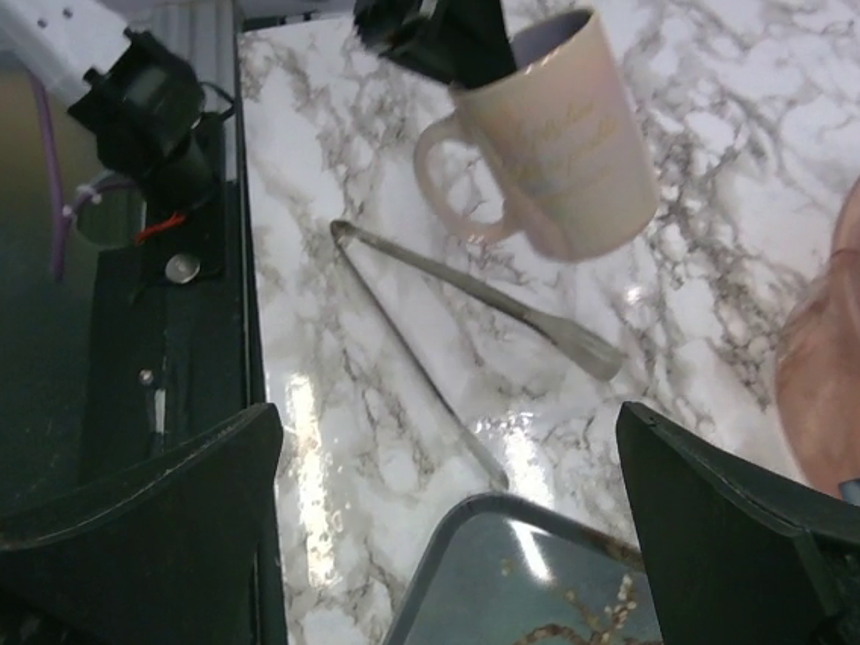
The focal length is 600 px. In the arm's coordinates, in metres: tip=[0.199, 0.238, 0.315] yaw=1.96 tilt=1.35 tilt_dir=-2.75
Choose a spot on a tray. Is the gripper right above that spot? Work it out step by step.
Tray: at (529, 604)
Spot straight below the gripper: (466, 562)
Offset right in the picture ≈ 0.042 m
Offset up in the picture ≈ -0.028 m
Picture right, in the arm's axes = (cos(yaw), sin(yaw)) = (cos(1.96), sin(1.96)) = (-0.379, 0.925)
Picture up, in the arm's axes = (-sin(yaw), cos(yaw)) = (-0.925, -0.379)
Move = offset right · picture right + offset up · picture up = 0.042 · (-0.379, 0.925) + (-0.028) · (-0.925, -0.379) = (0.010, 0.049) m
Goal = tip + move = (0.199, 0.238) + (0.010, 0.049) = (0.209, 0.287) m
Length of the move = √(0.010² + 0.049²) = 0.050 m
Lined up (within 0.02 m)? 0.050 ≥ 0.02, so no
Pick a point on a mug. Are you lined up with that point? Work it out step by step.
Mug: at (554, 130)
Spot straight below the gripper: (466, 562)
Offset right in the picture ≈ 0.048 m
Offset up in the picture ≈ 0.175 m
Picture right, in the arm's axes = (cos(yaw), sin(yaw)) = (cos(1.96), sin(1.96)) = (-0.379, 0.925)
Picture up, in the arm's axes = (-sin(yaw), cos(yaw)) = (-0.925, -0.379)
Move = offset right · picture right + offset up · picture up = 0.048 · (-0.379, 0.925) + 0.175 · (-0.925, -0.379) = (-0.180, -0.022) m
Goal = tip + move = (0.199, 0.238) + (-0.180, -0.022) = (0.019, 0.216) m
Length of the move = √((-0.180)² + (-0.022)²) = 0.181 m
Lined up (within 0.02 m)? 0.181 ≥ 0.02, so no
